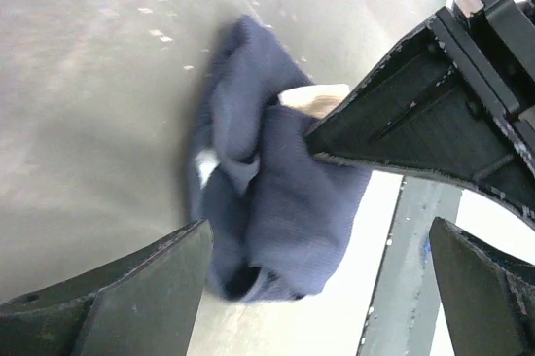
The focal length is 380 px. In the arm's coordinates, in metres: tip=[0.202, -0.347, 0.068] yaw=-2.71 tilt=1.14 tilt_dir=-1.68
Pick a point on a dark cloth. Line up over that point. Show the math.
Dark cloth: at (279, 208)
Where the gripper would land: (259, 223)
Error right in the image ≈ 0.007 m
Error up in the image ≈ 0.007 m
Image right, in the arm's axes = (cos(yaw), sin(yaw)) = (cos(-2.71), sin(-2.71)) = (-0.908, -0.418)
Image up, in the arm's axes = (-sin(yaw), cos(yaw)) = (0.418, -0.908)
Move = error right · image right + error up · image up = 0.007 · (-0.908, -0.418) + 0.007 · (0.418, -0.908) = (-0.003, -0.009) m
Goal = tip + move = (0.202, -0.347) + (-0.003, -0.009) = (0.199, -0.356) m
Distance to move = √((-0.003)² + (-0.009)²) = 0.009 m
Lined up before the move (within 0.02 m)? 0.009 < 0.02, so yes
